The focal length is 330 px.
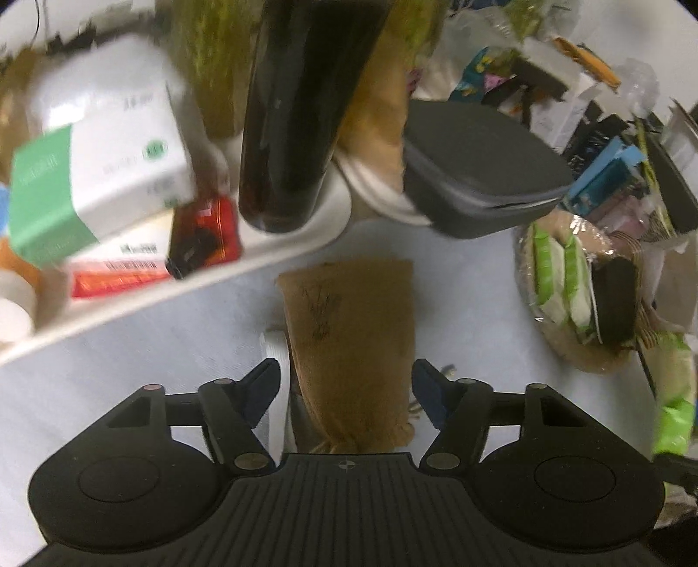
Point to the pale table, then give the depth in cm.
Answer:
(153,371), 18.2 cm

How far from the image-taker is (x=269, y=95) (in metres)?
0.149

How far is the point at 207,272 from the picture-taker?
0.697ft

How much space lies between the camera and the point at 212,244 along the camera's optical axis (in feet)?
0.714

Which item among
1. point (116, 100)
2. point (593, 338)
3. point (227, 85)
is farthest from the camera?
point (593, 338)

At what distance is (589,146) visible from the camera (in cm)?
35.4

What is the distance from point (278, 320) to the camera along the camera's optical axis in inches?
8.75

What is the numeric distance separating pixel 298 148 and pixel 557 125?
0.400 metres

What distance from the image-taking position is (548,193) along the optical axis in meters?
0.263

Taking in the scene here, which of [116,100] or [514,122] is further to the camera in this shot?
[514,122]

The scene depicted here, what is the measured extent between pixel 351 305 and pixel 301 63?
5.45 inches

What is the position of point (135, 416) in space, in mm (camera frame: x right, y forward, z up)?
(-61, 74, -36)

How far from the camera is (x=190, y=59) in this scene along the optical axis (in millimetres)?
197

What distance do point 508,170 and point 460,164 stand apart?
0.057 m

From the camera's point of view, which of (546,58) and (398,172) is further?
(546,58)

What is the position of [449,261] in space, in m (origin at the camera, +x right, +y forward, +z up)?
(0.096, 0.291, 0.027)

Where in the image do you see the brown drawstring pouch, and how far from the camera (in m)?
[349,345], 0.186 m

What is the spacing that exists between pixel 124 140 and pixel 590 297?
45.0cm

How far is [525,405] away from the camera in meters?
0.077
